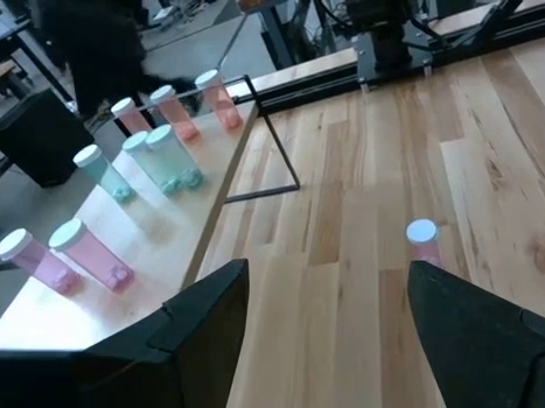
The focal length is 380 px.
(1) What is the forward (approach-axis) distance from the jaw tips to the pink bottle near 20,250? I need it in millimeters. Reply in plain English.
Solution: The fingertips would draw even with the pink bottle near 20,250 after a forward move of 174 mm.
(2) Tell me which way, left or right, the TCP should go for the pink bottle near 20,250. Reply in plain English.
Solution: Compared with the jaws, the pink bottle near 20,250 is off to the left.
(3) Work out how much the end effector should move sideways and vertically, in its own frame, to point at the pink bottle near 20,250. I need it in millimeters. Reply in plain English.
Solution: The sideways and vertical offset from the gripper's axis to the pink bottle near 20,250 is 236 mm left and 75 mm down.
